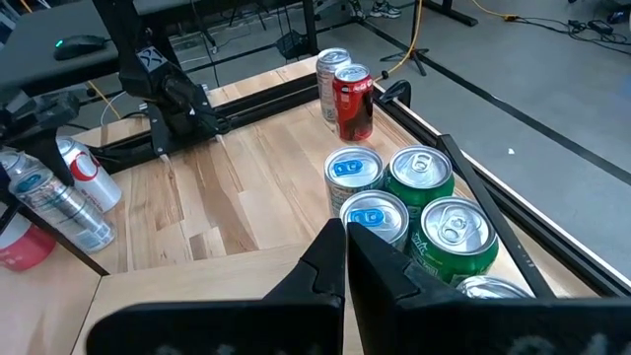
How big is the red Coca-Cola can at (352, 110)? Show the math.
Real size ≈ 12.8 cm
Edges: (352, 64), (352, 140)
Size in the image = 140 - 64 = 76 px
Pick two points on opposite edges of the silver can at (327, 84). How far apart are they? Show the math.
Real size ≈ 11.6 cm
Edges: (321, 110), (337, 48)
Size in the image = √((337 - 321)² + (110 - 48)²) = 64 px
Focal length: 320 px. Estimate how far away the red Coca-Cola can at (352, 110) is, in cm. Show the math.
Depth = focal length × real size / size in the image = 320 × 12.8 / 76 = 53.9 cm
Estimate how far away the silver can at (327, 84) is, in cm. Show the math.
Depth = focal length × real size / size in the image = 320 × 11.6 / 64 = 58.0 cm
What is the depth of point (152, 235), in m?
0.479
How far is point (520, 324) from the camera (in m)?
0.035
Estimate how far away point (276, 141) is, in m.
0.605
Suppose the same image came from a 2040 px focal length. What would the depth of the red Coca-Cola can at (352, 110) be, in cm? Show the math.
Depth = focal length × real size / size in the image = 2040 × 12.8 / 76 = 343.6 cm
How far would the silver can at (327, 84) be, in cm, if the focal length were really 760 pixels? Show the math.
Depth = focal length × real size / size in the image = 760 × 11.6 / 64 = 137.8 cm
